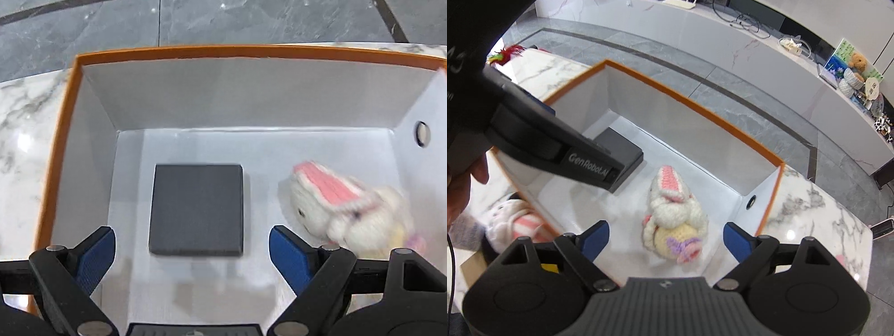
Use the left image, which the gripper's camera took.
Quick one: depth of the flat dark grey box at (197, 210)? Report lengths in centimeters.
25.6

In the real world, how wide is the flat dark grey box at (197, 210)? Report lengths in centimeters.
7.2

